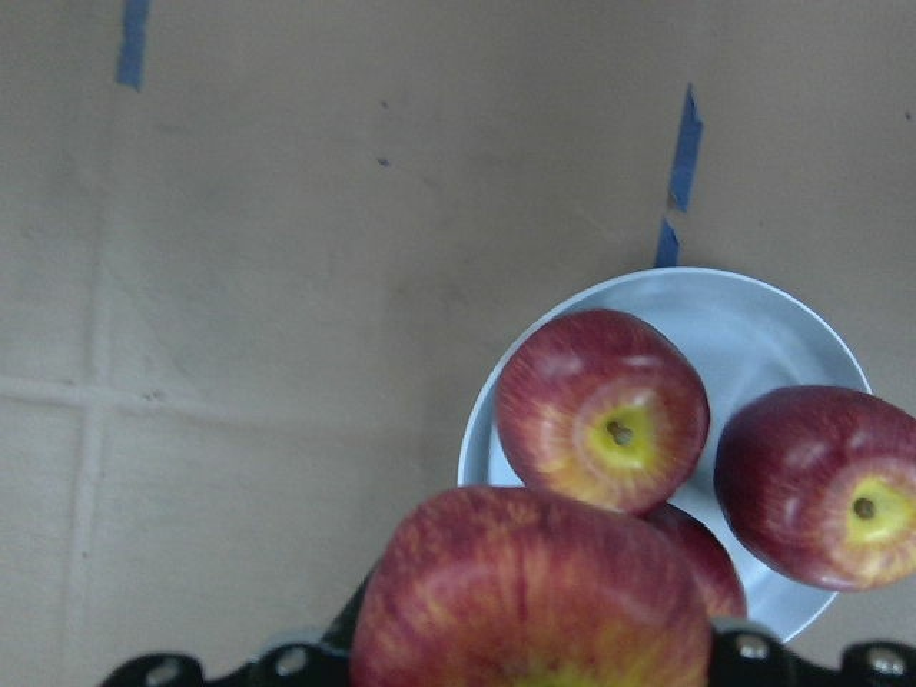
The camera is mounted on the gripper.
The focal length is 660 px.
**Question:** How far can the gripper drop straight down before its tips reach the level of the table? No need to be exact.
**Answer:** approximately 133 millimetres

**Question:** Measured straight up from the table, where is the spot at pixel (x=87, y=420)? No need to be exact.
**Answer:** approximately 0 millimetres

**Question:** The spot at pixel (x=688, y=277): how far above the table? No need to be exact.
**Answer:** approximately 16 millimetres

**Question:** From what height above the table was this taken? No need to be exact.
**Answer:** approximately 284 millimetres

